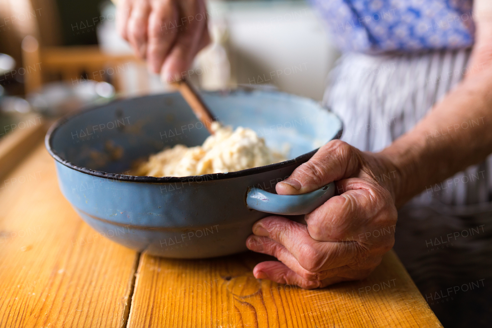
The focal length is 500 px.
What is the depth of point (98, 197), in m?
0.47
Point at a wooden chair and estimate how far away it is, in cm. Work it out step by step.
Position in the image: (78, 66)
Endpoints: (22, 60), (147, 75)
Size in the image = √((147 - 22)² + (75 - 60)²) = 126 px
Actual size ≈ 37.8 cm
Depth = focal length · actual size / size in the image = 500 · 37.8 / 126 = 150.0 cm
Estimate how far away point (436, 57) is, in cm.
77.9
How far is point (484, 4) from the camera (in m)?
0.68
